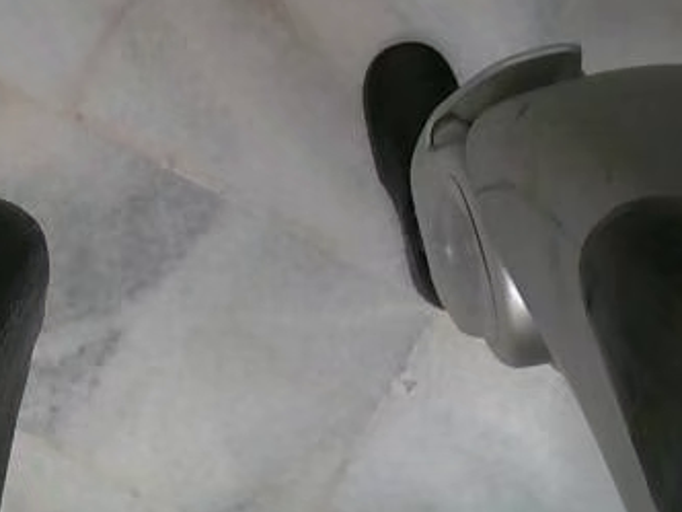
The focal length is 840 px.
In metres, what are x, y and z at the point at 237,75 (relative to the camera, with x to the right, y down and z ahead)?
(-0.074, -0.129, 0.576)

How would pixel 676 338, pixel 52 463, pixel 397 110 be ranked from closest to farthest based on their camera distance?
pixel 676 338, pixel 397 110, pixel 52 463

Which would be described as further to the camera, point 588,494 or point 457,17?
point 588,494

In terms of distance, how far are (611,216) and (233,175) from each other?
504 millimetres

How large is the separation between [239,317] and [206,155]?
4.85 inches

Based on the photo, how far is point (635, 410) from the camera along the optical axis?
95mm

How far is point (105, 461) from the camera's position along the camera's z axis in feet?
2.100

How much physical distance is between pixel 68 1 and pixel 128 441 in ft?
1.098

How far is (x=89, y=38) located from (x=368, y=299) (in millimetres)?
277

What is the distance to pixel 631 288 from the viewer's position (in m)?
0.094

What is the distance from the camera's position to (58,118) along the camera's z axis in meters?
0.582

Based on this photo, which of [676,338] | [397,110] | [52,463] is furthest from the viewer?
[52,463]

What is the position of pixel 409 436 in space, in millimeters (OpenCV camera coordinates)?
(50, 134, 634)

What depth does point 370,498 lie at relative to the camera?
0.645 m

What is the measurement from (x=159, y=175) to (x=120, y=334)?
0.126 metres

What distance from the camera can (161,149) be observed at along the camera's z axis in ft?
1.927

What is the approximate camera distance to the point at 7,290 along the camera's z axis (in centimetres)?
8.3

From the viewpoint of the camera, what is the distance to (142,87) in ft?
1.894

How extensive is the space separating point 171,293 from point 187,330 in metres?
0.031

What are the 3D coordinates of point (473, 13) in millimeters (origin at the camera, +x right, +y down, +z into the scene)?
(91, -167, 569)

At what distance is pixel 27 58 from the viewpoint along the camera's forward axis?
22.51 inches

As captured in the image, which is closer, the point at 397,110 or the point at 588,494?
the point at 397,110

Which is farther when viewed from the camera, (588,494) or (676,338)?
(588,494)
